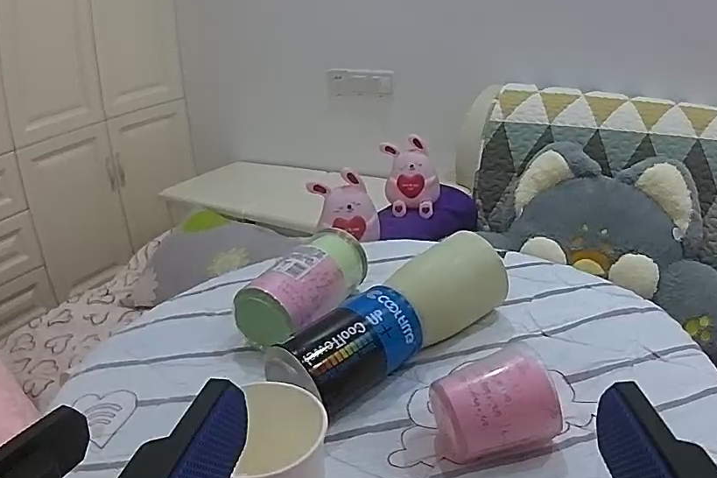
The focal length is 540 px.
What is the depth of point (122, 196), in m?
1.89
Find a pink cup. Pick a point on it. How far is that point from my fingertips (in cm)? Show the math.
Where the fingertips would meet: pixel (424, 395), depth: about 12.9 cm
Pink cup: pixel (499, 404), depth: about 31.1 cm
Ahead = object depth - fingertip depth = 31.1 - 12.9 = 18.2 cm
Right of the fingertips: about 4.6 cm
Down from the fingertips: about 5.8 cm
Straight-line distance = sqrt(ahead^2 + right^2 + down^2) = sqrt(18.2^2 + 4.6^2 + 5.8^2) = 19.6 cm
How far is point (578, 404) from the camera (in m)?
0.37
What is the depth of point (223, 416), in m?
0.10
